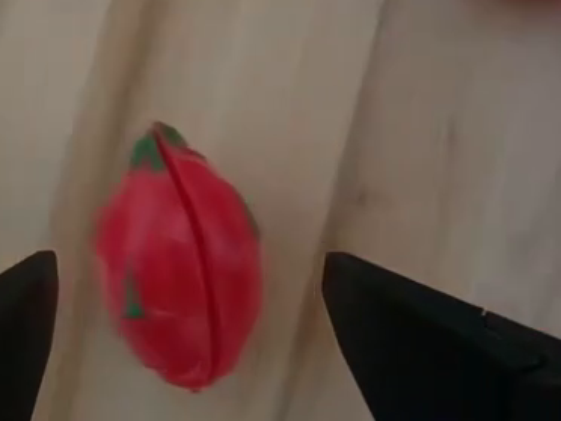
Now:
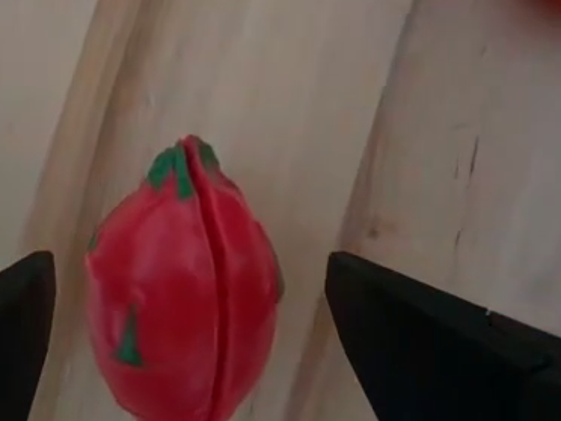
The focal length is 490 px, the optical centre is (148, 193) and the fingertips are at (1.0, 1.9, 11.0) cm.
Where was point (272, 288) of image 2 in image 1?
[249, 240]
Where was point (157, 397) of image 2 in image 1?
[163, 347]
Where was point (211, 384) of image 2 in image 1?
[209, 336]
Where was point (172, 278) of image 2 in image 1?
[163, 239]
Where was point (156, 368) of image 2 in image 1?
[158, 322]
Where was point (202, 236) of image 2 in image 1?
[178, 205]
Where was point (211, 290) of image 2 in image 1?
[193, 249]
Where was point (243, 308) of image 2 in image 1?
[227, 261]
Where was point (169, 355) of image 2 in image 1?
[167, 311]
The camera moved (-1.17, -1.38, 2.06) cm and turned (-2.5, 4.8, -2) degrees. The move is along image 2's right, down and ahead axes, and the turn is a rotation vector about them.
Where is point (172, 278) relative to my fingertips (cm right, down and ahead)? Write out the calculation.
In image 1: (163, 239)
Lens distortion: small
Corrected for the turn = (163, 239) rotated by (2.5, -4.8, 2) degrees = (121, 217)
Disparity in y = 217 − 278 = -61 px
Pixels from centre = 217 − 193 = 24 px
Depth = (focal length × move down − pixels from centre × move ahead) ÷ disparity = (490 × (-1.38) − 24 × 2.06) ÷ (-61) = (-676.2 − 49.44) ÷ (-61) = -725.64 ÷ (-61) = 11.9 cm
Right of the camera = (x − centre x) × depth ÷ focal length = (172 − 148) × 11.9 ÷ 490 = 0.6 cm
Down from the camera = (y − centre y) × depth ÷ focal length = (278 − 193) × 11.9 ÷ 490 = 2.1 cm
Offset = (right, down, depth) − fingertips = (0.6, 2.1, 11.9) − (1.0, 1.9, 11.0) = (-0.4, 0.2, 0.9) cm
Between the fingers? maybe
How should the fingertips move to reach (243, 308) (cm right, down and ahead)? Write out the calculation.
In image 1: (227, 261)
Lens distortion: small
Corrected for the turn = (227, 261) rotated by (2.5, -4.8, 2) degrees = (183, 241)
Disparity in y = 241 − 308 = -67 px
Pixels from centre = 241 − 193 = 48 px
Depth = (focal length × move down − pixels from centre × move ahead) ÷ disparity = (490 × (-1.38) − 48 × 2.06) ÷ (-67) = (-676.2 − 98.88) ÷ (-67) = -775.08 ÷ (-67) = 11.6 cm
Right of the camera = (x − centre x) × depth ÷ focal length = (243 − 148) × 11.6 ÷ 490 = 2.2 cm
Down from the camera = (y − centre y) × depth ÷ focal length = (308 − 193) × 11.6 ÷ 490 = 2.7 cm
Offset = (right, down, depth) − fingertips = (2.2, 2.7, 11.6) − (1.0, 1.9, 11.0) = (1.2, 0.8, 0.6) cm
Between the fingers? maybe
